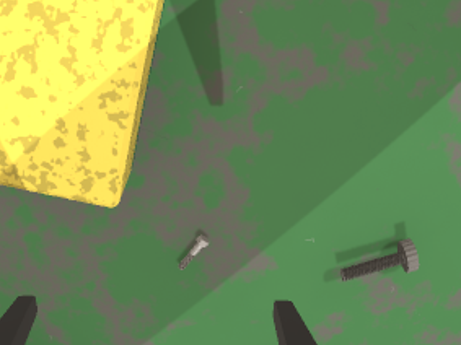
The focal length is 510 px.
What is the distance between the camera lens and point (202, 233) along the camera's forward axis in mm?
211

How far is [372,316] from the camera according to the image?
0.231 m

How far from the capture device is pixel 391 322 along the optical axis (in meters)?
0.234

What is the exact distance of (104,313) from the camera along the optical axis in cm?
22.2

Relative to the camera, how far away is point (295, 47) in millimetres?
187
